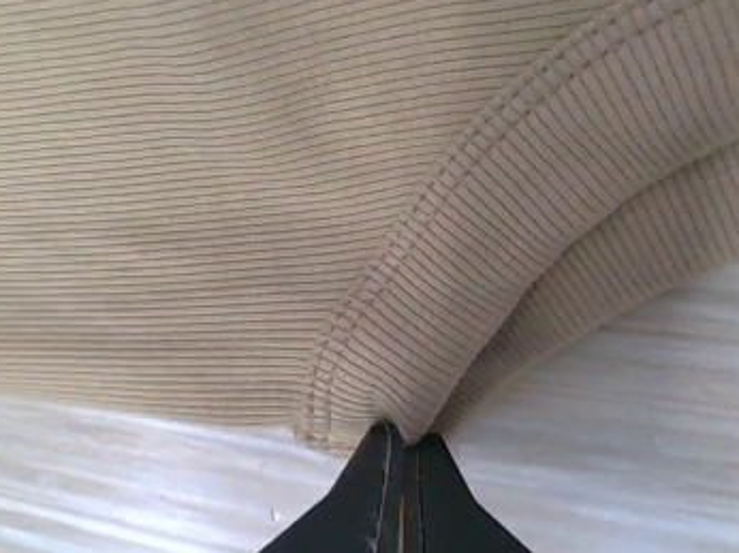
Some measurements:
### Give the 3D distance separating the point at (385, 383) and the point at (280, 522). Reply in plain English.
It comes to 56 millimeters.

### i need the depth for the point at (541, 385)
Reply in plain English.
143 millimeters, roughly.

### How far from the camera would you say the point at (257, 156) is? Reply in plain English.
Its depth is about 146 millimeters.

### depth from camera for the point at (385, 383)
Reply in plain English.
About 144 millimeters.

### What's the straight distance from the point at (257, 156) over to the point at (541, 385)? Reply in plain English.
Just about 63 millimeters.

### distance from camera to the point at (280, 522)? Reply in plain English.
Roughly 182 millimeters from the viewpoint.

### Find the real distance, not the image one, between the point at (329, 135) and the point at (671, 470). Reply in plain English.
They're about 81 millimeters apart.

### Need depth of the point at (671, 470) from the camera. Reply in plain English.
About 139 millimeters.

